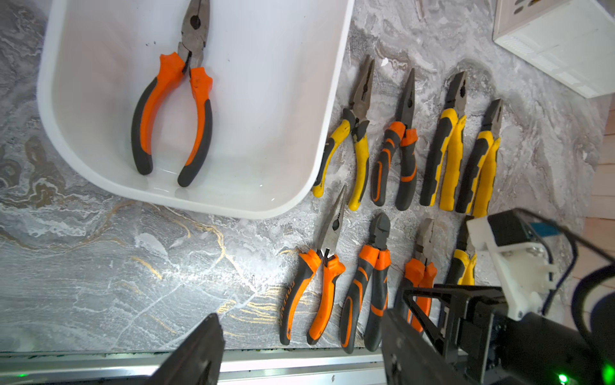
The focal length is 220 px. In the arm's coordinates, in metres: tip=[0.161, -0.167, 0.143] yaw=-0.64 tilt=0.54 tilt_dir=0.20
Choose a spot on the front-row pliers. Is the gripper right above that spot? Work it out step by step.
Front-row pliers: pixel (323, 255)
Going straight down, the gripper lands at: (253, 241)
Gap right in the picture ~ 0.071 m
Gap up in the picture ~ -0.018 m
Picture right, in the arm's axes = (cos(yaw), sin(yaw)) = (cos(-0.64), sin(-0.64)) = (0.802, -0.597)
Picture up, in the arm's axes = (-sin(yaw), cos(yaw)) = (0.597, 0.802)
Move = gap right * picture right + gap up * picture up = 0.071 * (0.802, -0.597) + (-0.018) * (0.597, 0.802) = (0.046, -0.057) m
Target = tip + move = (0.161, -0.167) + (0.046, -0.057) = (0.207, -0.224) m
Length of the move = sqrt(0.046**2 + (-0.057)**2) = 0.073 m
Lined up (within 0.02 m)? 0.073 >= 0.02, so no
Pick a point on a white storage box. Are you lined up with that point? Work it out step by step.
White storage box: pixel (274, 50)
Going straight down, the gripper lands at: (253, 241)
Gap right in the picture ~ 0.024 m
Gap up in the picture ~ 0.176 m
Picture right, in the arm's axes = (cos(yaw), sin(yaw)) = (cos(-0.64), sin(-0.64)) = (0.802, -0.597)
Picture up, in the arm's axes = (-sin(yaw), cos(yaw)) = (0.597, 0.802)
Move = gap right * picture right + gap up * picture up = 0.024 * (0.802, -0.597) + 0.176 * (0.597, 0.802) = (0.124, 0.127) m
Target = tip + move = (0.161, -0.167) + (0.124, 0.127) = (0.285, -0.040) m
Length of the move = sqrt(0.124**2 + 0.127**2) = 0.177 m
Lined up (within 0.02 m)? 0.177 >= 0.02, so no
